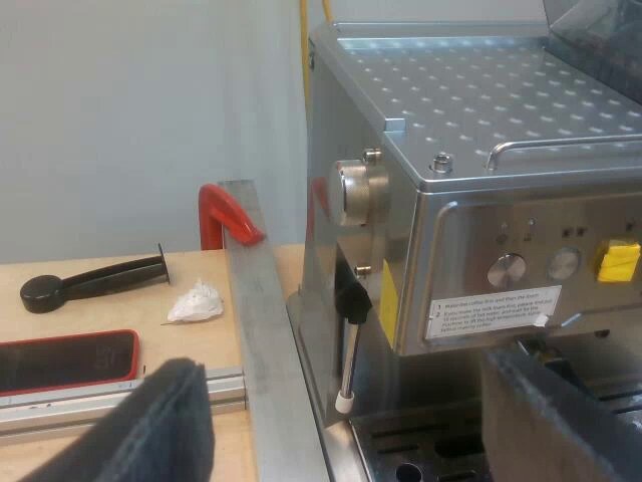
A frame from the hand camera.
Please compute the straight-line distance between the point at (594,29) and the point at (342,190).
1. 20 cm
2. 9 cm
1

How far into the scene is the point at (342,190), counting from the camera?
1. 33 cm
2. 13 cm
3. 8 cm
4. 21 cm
1

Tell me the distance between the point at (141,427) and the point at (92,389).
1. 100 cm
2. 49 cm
2

